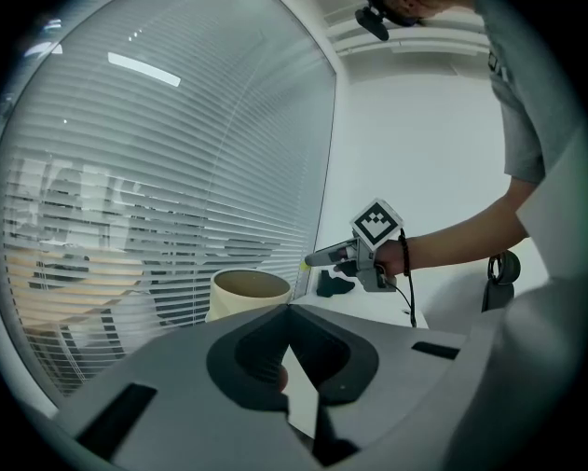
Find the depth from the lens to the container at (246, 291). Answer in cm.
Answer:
36.4 centimetres
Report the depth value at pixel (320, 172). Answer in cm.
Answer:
71.7 centimetres
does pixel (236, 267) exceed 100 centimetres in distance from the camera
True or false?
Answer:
false
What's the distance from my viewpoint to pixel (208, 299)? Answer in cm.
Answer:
34.6 centimetres
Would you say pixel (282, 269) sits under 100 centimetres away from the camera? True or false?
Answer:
true
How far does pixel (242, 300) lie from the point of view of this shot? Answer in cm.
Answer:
21.6 centimetres
